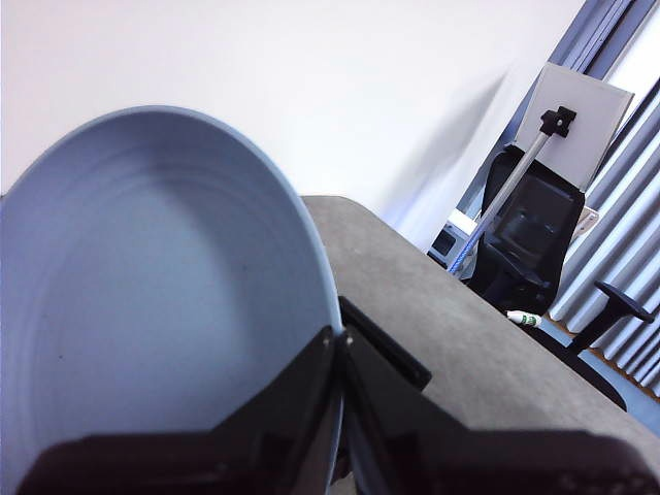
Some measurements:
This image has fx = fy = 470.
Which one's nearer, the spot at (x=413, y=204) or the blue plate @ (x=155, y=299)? The blue plate @ (x=155, y=299), it seems.
